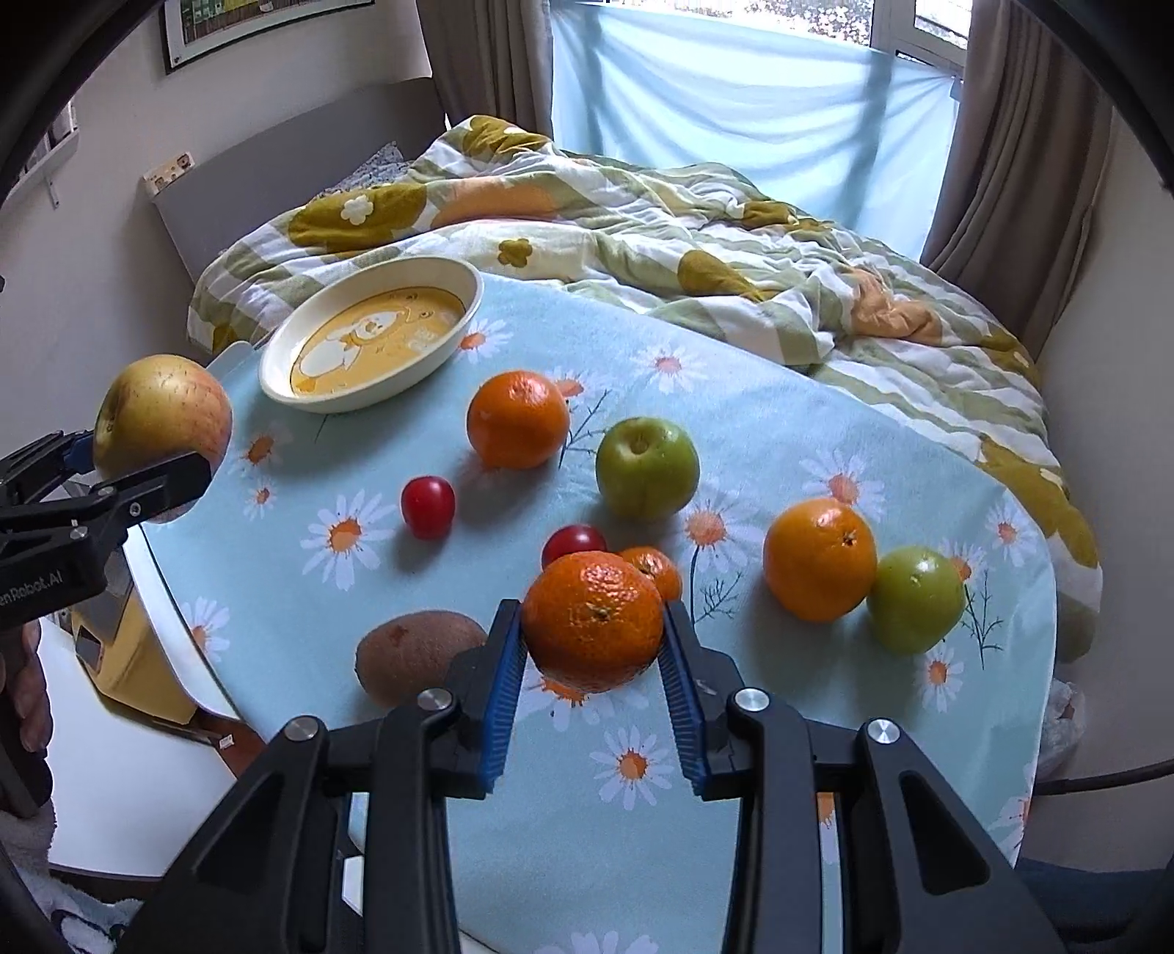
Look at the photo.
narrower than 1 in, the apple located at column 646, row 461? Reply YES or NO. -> NO
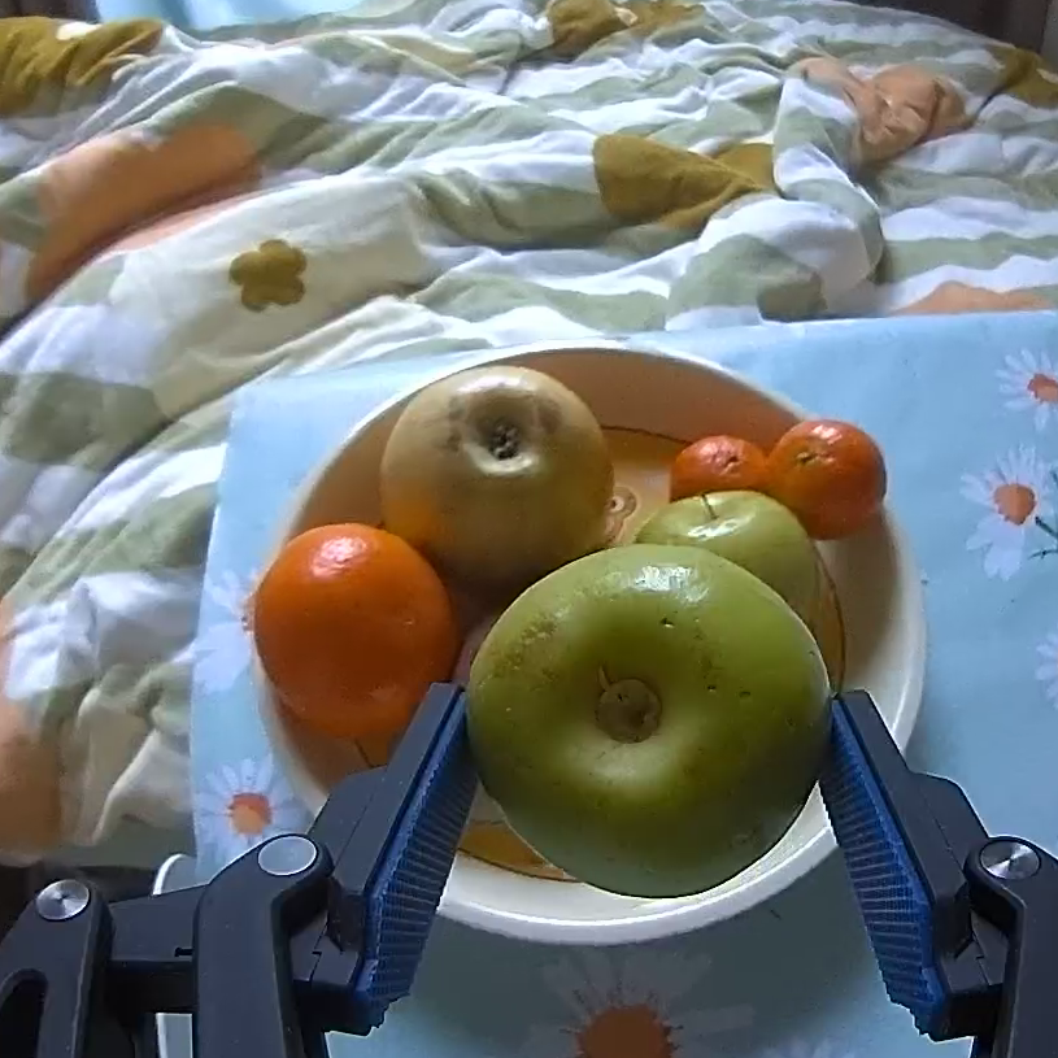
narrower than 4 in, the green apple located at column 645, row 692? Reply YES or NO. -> YES
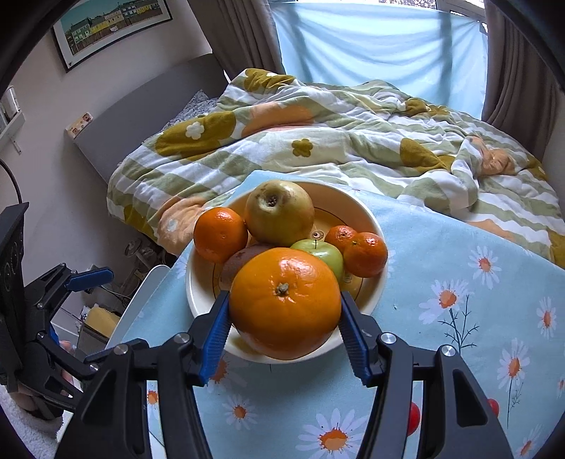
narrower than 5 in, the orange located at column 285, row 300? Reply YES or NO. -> YES
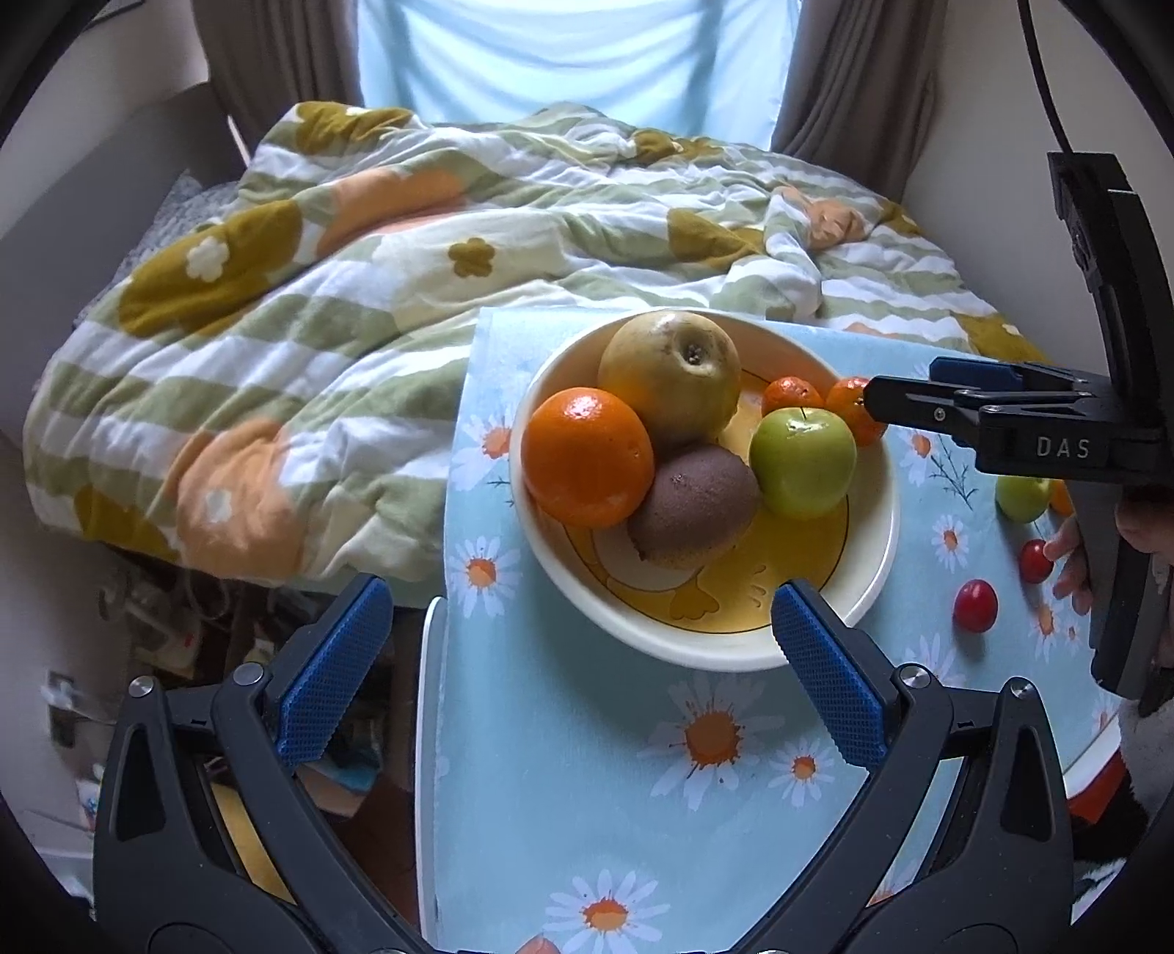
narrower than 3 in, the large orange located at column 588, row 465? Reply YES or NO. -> YES
